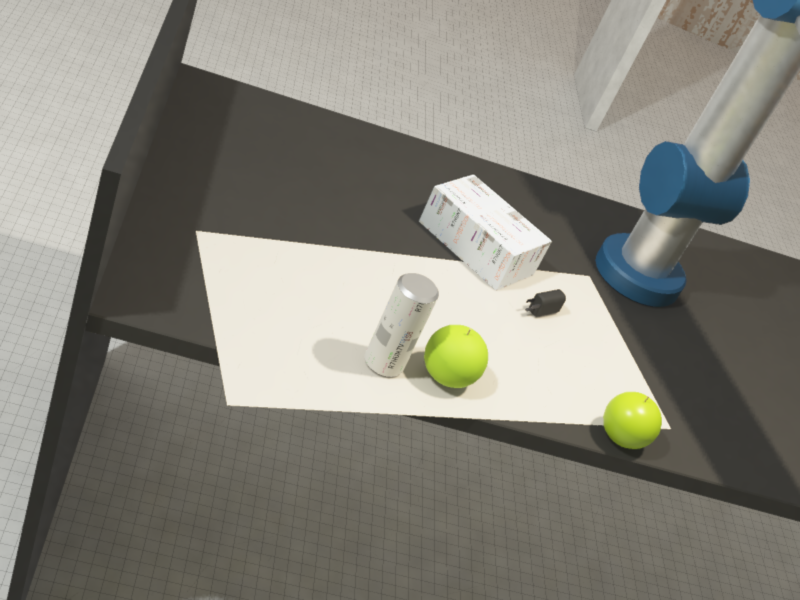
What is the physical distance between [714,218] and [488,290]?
355 millimetres

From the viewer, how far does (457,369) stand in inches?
55.27

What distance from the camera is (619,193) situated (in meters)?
3.488

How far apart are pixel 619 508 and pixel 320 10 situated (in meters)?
2.034

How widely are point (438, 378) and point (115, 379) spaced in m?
0.999

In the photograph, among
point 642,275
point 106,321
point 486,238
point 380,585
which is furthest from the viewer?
point 380,585

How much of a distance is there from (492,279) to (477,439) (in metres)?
0.865

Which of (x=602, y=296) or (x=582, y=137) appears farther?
(x=582, y=137)

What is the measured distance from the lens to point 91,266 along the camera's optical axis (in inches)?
50.17

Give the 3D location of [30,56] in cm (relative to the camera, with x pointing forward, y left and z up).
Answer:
(295.3, 95.6, 63.0)

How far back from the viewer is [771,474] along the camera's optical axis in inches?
60.78

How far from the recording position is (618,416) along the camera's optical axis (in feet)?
4.736

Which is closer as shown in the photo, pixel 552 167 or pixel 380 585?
pixel 380 585

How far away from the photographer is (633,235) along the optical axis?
1.749m

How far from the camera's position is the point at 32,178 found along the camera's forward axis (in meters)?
2.588

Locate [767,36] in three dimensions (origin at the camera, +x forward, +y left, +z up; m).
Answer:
(1.516, -0.488, 0.350)

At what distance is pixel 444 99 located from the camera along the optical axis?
3558 mm
